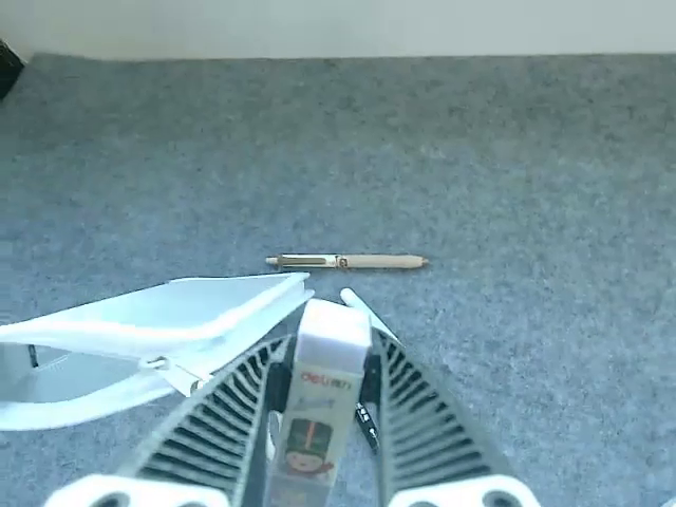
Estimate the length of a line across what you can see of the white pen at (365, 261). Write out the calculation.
Physical size ≈ 14.4 cm
Endpoints: (266, 261), (428, 261)
Apparent size = 428 - 266 = 162 px
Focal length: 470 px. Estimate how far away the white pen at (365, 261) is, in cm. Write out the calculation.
Distance from the camera = focal length * physical size / apparent size = 470 * 14.4 / 162 = 41.8 cm
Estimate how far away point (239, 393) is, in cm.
10.1
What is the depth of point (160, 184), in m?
0.505
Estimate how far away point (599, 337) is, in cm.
33.7
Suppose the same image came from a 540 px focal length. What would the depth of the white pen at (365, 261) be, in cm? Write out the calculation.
Distance from the camera = focal length * physical size / apparent size = 540 * 14.4 / 162 = 48.0 cm
